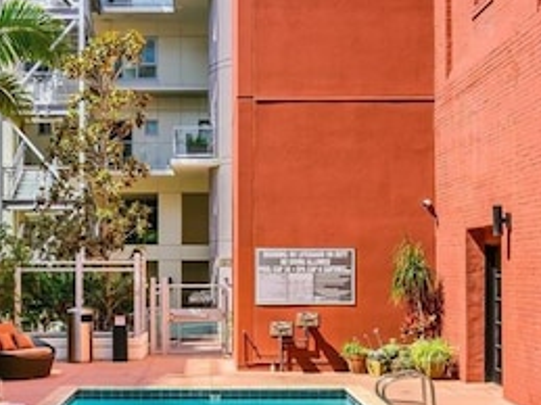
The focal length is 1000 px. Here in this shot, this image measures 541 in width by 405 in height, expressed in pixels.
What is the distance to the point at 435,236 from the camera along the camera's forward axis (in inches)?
657

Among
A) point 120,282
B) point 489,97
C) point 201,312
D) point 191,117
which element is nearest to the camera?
point 489,97

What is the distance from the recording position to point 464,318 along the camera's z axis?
14494mm

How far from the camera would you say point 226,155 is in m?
27.5

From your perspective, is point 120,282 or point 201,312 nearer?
point 120,282

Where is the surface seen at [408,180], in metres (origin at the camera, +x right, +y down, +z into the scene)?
(2.29, -0.35, 16.86)

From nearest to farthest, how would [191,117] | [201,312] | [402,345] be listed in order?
1. [402,345]
2. [201,312]
3. [191,117]

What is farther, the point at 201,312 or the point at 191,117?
the point at 191,117

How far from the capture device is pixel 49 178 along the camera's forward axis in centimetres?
2758

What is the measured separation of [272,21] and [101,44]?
4653 millimetres

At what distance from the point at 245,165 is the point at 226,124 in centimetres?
1123

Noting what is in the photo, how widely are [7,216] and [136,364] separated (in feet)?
38.8

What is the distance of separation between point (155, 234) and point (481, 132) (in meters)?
18.7

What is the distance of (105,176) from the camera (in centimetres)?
1972

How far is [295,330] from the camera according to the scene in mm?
16700

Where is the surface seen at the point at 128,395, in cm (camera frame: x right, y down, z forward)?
(-204, 278, 1413)

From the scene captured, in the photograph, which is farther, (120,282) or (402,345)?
(120,282)

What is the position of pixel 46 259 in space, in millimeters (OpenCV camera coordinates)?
(-4552, 1168, 20081)

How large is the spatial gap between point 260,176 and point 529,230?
5.95 m

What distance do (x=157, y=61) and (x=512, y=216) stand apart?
20.9m

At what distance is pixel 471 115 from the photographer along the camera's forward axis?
14309 mm

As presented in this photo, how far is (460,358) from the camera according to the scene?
14.7m

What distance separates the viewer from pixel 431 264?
16777 millimetres
